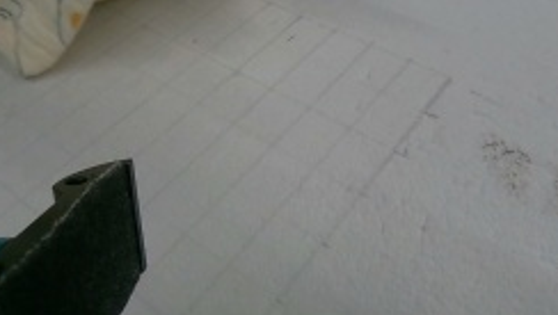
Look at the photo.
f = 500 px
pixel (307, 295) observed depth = 0.151 m
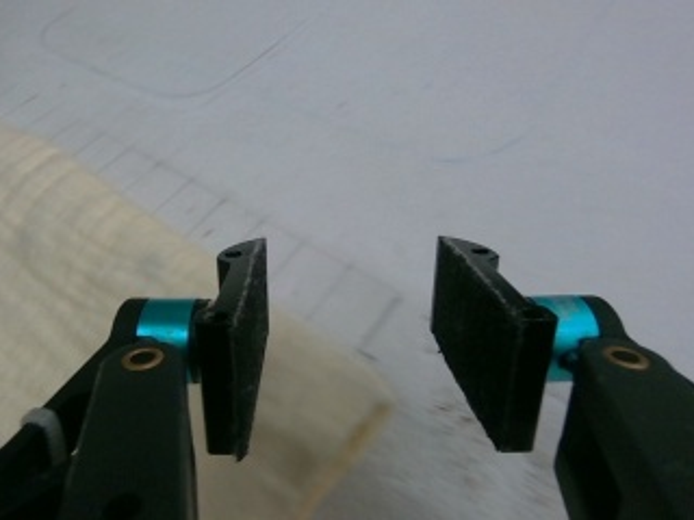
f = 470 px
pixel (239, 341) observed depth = 0.073 m
